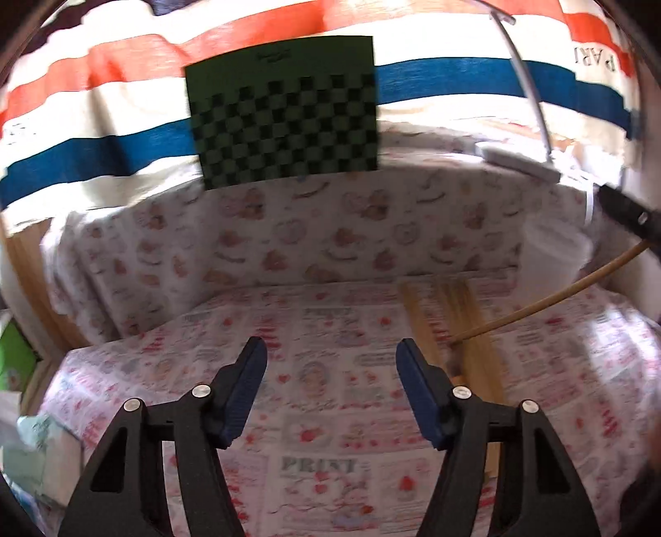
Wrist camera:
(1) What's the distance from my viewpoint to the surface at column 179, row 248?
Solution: 11.2 in
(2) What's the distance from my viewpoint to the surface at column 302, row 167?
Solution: 8.6 in
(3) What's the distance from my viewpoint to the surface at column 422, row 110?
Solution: 11.6 in
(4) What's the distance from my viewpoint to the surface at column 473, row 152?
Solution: 12.4 in
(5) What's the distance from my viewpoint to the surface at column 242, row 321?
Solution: 10.7 in
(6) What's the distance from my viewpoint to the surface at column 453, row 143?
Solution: 12.4 in
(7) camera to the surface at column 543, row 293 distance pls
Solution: 8.4 in
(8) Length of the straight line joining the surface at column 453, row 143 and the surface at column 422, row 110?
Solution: 2.8 in
